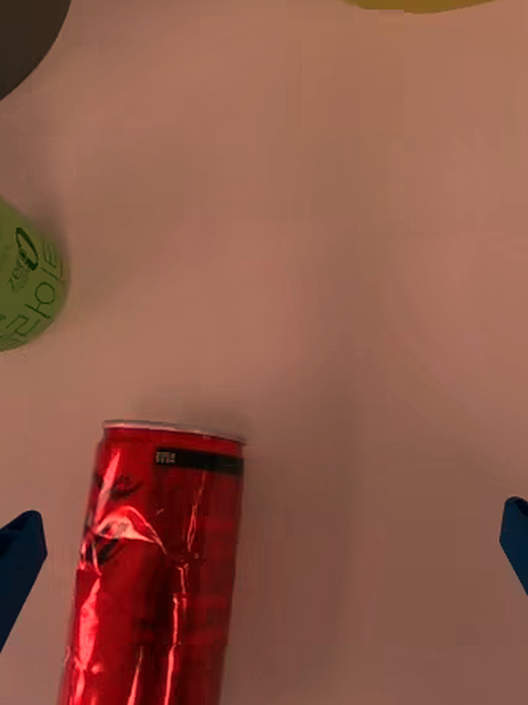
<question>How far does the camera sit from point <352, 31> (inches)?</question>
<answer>Approximately 11.4 inches.</answer>
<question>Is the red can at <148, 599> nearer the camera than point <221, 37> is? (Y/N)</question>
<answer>Y.</answer>
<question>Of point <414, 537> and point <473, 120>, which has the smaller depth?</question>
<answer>Point <414, 537>.</answer>
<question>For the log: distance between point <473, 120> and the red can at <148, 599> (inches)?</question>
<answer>Approximately 9.0 inches.</answer>
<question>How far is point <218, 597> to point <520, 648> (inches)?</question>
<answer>Approximately 4.1 inches.</answer>
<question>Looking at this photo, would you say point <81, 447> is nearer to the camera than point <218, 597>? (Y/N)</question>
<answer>N.</answer>
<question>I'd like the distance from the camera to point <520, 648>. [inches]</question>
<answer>Approximately 8.3 inches.</answer>
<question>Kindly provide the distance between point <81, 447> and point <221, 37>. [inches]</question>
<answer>Approximately 8.1 inches.</answer>
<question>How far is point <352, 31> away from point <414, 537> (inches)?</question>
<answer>Approximately 9.0 inches.</answer>
